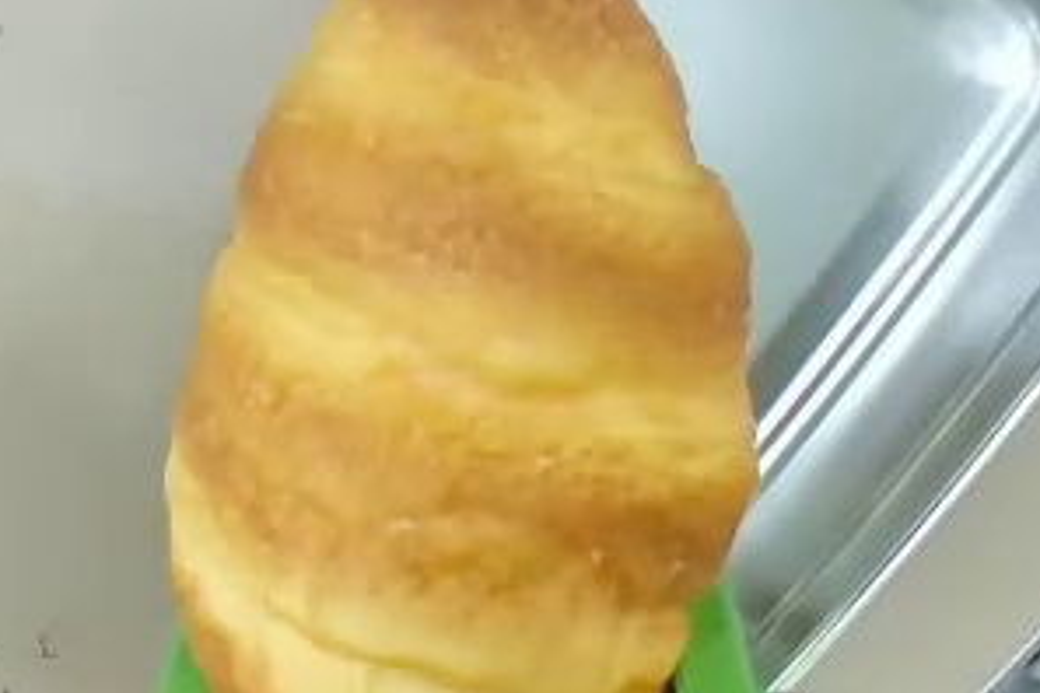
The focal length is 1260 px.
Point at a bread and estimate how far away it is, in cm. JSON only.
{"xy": [467, 477], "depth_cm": 10.5}
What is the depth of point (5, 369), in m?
0.277
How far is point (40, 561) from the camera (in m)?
0.297
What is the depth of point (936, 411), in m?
0.245
